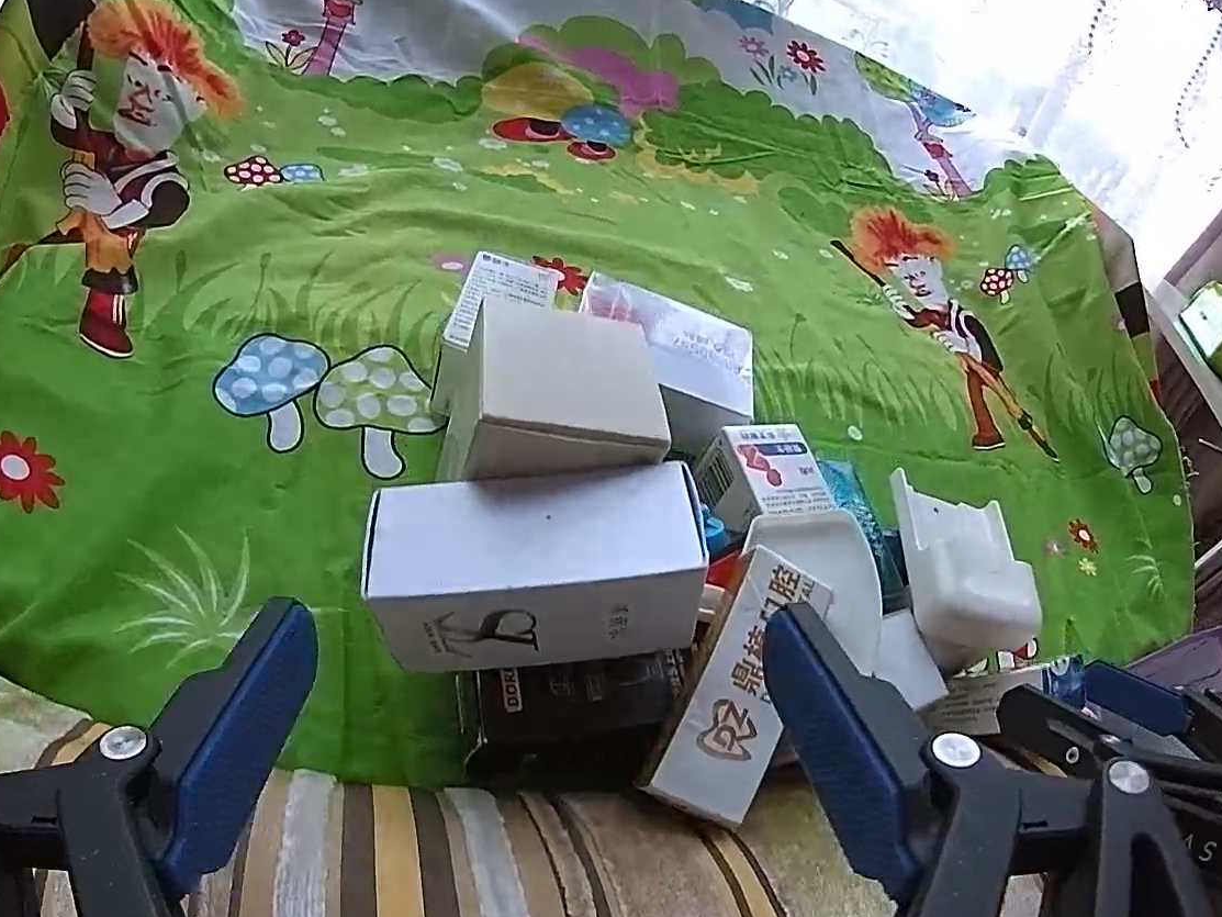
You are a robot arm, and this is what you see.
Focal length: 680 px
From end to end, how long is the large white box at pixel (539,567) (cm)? 8.3
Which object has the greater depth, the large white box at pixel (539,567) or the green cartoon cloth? green cartoon cloth
